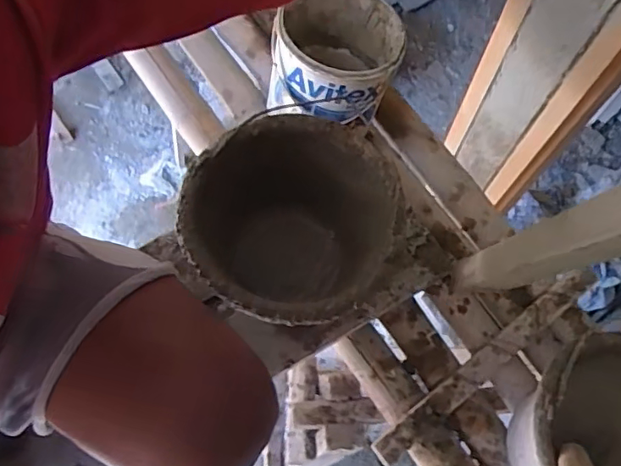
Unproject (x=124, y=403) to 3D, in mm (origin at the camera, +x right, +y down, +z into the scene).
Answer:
(-120, 111, 353)

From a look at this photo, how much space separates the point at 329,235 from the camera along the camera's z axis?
76.3 centimetres

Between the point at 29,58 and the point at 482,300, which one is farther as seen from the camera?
the point at 482,300

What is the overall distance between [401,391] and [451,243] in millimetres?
246

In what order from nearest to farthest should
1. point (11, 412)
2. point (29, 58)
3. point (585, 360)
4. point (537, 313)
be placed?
point (29, 58), point (11, 412), point (585, 360), point (537, 313)

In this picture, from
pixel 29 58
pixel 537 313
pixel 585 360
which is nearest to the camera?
pixel 29 58

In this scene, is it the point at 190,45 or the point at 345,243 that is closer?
the point at 345,243

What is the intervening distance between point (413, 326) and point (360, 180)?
0.878 ft

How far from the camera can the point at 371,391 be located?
78.0 cm

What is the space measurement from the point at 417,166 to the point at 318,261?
0.271 meters

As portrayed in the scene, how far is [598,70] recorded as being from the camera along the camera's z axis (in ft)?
2.763

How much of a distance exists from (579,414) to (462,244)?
293mm

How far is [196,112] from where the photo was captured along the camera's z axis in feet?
3.058

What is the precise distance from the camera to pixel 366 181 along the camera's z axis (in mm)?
651

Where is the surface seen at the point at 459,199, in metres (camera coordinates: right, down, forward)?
(0.243, -0.054, 0.881)

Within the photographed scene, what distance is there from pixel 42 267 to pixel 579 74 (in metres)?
0.837

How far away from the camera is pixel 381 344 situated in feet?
2.603

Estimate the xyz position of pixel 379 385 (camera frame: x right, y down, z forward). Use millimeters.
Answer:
(98, 218, 772)

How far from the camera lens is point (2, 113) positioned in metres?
0.217

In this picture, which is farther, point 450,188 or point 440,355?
point 450,188

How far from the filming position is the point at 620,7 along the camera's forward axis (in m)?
0.749

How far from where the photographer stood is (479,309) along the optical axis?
829 mm

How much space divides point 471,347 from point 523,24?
56.0 centimetres
